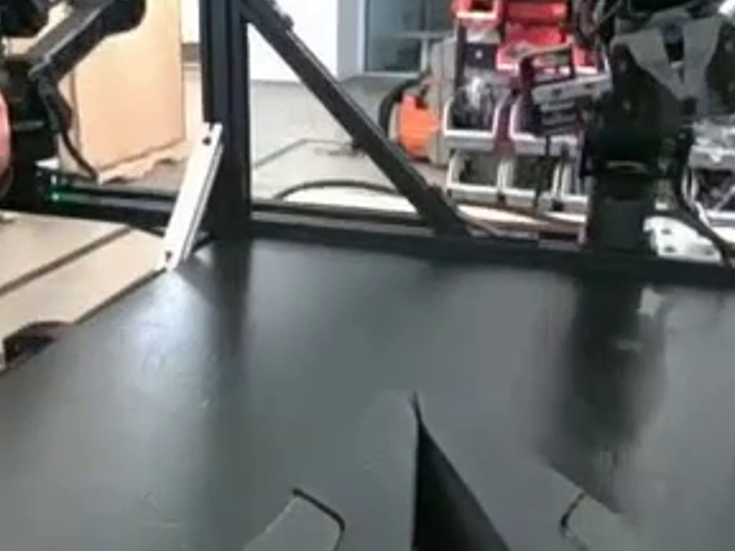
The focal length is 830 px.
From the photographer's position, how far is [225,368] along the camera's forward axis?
53.1cm

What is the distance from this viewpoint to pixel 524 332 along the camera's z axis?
59.7 centimetres

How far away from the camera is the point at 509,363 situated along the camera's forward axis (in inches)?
21.55

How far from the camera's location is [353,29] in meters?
4.449

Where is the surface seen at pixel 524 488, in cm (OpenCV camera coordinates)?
(1.6, 2.1, 8.4)

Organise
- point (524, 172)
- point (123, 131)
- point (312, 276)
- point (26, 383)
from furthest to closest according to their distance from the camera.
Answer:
point (123, 131) > point (524, 172) > point (312, 276) > point (26, 383)

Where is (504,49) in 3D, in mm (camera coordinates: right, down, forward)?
(385, -641, 2372)

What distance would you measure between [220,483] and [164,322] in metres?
0.210

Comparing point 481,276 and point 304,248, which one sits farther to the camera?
point 304,248

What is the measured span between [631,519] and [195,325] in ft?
1.073

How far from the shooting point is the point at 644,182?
702mm

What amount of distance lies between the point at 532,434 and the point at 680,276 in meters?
0.317

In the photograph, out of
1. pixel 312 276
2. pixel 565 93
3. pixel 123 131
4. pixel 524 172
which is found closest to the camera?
pixel 565 93

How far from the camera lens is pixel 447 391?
510 mm

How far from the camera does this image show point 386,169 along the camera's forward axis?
75.0 cm

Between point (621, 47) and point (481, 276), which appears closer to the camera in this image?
point (621, 47)

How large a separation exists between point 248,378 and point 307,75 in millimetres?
325

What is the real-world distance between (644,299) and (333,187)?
40.6cm

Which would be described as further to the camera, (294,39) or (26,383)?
(294,39)

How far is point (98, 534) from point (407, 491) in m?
0.327

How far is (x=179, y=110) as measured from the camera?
12.726 ft

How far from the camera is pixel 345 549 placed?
0.072 m

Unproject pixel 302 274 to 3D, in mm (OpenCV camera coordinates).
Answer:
(-56, -1, 703)
